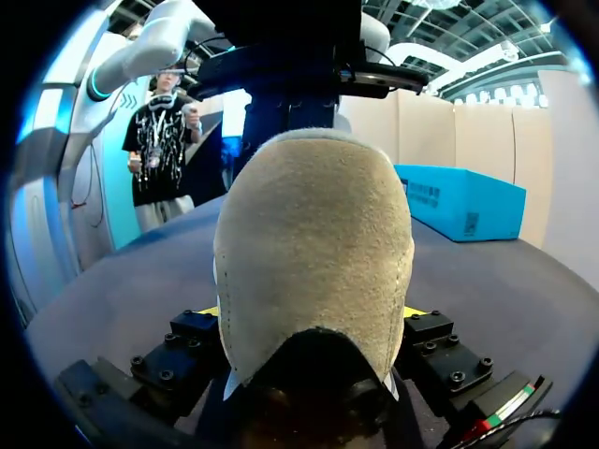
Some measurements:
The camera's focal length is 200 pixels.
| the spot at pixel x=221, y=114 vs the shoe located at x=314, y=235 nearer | the shoe located at x=314, y=235 |
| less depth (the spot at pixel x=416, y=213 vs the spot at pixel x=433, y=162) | the spot at pixel x=416, y=213 |
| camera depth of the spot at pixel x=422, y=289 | 7.1 inches |
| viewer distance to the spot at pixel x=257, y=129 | 3.4 inches |
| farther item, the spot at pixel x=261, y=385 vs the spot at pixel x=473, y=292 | the spot at pixel x=473, y=292 |
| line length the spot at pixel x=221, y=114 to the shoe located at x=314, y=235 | 87.8 inches |
